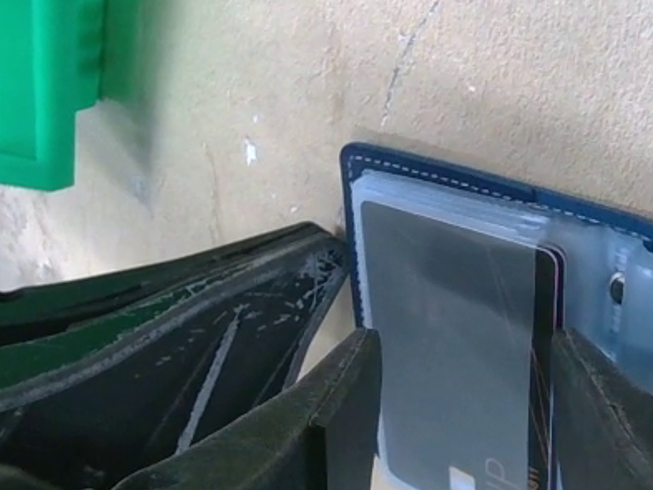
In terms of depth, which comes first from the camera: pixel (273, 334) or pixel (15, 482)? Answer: pixel (15, 482)
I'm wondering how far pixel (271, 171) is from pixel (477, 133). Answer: roughly 8.3 centimeters
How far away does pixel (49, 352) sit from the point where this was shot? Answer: roughly 16.4 centimeters
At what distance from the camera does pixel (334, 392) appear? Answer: roughly 10.5 centimeters
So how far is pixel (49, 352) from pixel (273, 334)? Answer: roughly 5.3 centimeters
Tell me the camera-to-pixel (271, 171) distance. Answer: roughly 22.3 centimeters
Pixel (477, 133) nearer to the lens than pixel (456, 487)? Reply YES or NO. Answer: YES
